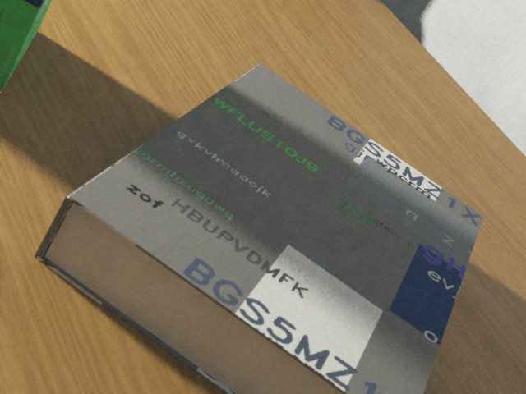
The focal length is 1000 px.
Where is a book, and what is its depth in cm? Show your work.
Location: (271, 247)
Edges: (131, 151), (434, 360)
Size in pixels = √((434 - 131)² + (360 - 151)²) = 368 px
True size ≈ 12.7 cm
Depth = focal length · true size / size in pixels = 1000 · 12.7 / 368 = 34.5 cm
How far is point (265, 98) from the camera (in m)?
0.448
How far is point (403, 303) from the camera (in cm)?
36.6
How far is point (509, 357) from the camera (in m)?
0.433
